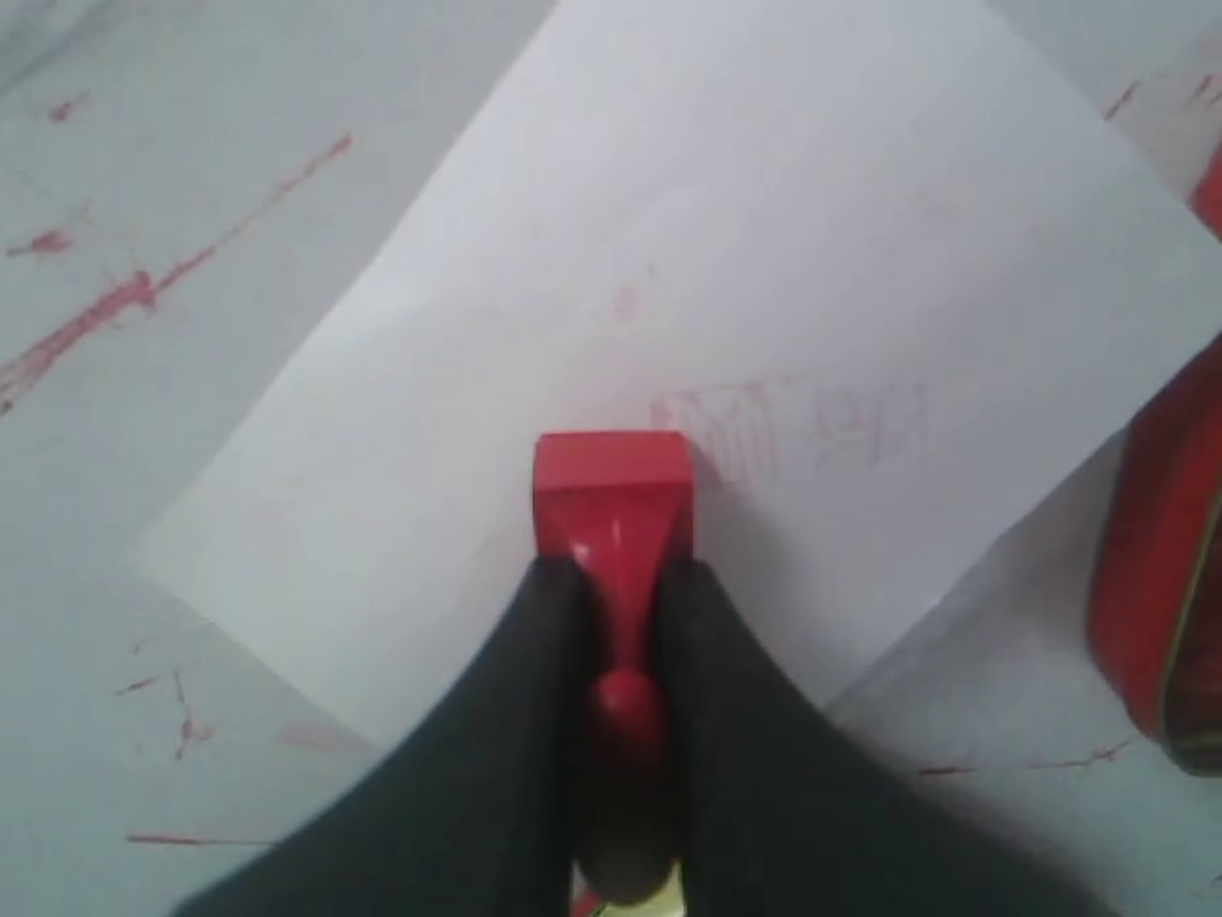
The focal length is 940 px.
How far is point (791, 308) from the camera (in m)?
0.149
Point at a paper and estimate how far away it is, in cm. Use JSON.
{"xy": [829, 237], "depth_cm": 14.7}
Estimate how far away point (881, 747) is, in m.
0.189
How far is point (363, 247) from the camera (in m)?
0.137
